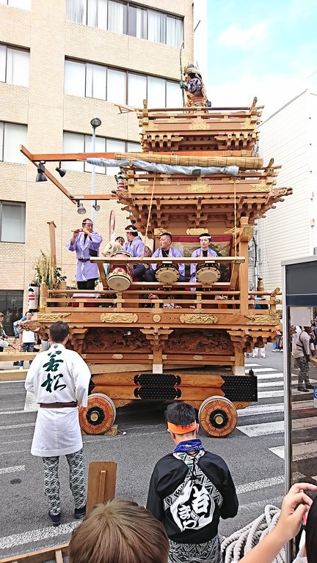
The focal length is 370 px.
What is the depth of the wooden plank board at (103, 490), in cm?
230.7
